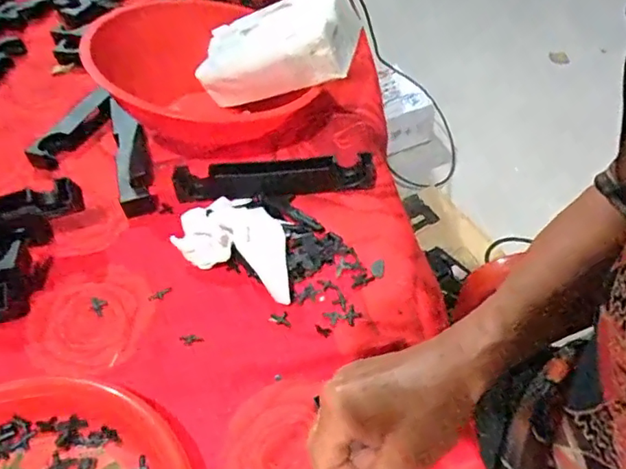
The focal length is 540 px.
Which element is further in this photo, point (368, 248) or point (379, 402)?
point (368, 248)

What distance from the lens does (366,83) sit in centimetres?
66.6

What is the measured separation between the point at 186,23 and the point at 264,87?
201mm

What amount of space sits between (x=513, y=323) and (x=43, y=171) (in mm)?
518

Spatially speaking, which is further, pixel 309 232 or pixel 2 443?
pixel 309 232

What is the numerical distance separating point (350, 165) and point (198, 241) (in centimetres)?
17.2

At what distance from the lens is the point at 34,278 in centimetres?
48.1

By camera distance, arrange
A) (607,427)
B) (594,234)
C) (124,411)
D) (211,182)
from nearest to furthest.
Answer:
(607,427)
(594,234)
(124,411)
(211,182)

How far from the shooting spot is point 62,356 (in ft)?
1.429

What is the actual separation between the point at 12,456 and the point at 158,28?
0.527 metres

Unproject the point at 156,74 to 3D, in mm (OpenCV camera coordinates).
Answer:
(-236, -241, 813)

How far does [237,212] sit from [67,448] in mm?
237

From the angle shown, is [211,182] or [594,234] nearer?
[594,234]

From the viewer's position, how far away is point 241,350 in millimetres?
424

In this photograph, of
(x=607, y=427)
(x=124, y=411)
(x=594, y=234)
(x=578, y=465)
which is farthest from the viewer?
(x=124, y=411)

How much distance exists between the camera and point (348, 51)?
561 millimetres

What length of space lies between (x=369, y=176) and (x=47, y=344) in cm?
33.0

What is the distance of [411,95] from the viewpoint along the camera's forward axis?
4.341 ft

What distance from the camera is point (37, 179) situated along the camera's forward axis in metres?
0.600

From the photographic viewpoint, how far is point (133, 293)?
0.466 metres

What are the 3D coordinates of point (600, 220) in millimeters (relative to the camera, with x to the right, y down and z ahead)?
(186, -9, 350)

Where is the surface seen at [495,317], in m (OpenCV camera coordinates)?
(0.103, 0.047, 0.307)

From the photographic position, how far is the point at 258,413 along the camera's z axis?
0.389 metres
